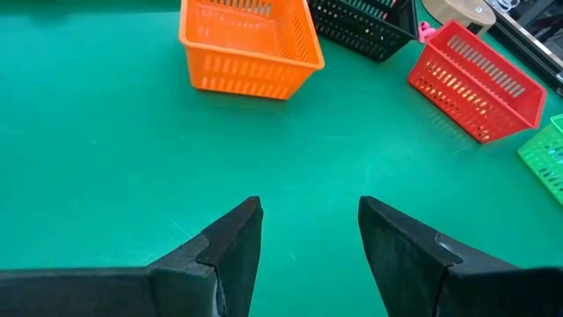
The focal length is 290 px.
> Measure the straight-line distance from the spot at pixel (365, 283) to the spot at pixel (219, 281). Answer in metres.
Roughly 0.191 m.
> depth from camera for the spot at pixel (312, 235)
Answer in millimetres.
Roughly 226 mm.
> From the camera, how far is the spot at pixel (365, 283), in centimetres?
Roughly 22.0 cm.
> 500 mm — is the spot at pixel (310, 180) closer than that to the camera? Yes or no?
Yes.
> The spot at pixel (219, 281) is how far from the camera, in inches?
Roughly 2.4 in.
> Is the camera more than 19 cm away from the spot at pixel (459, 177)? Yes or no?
Yes.
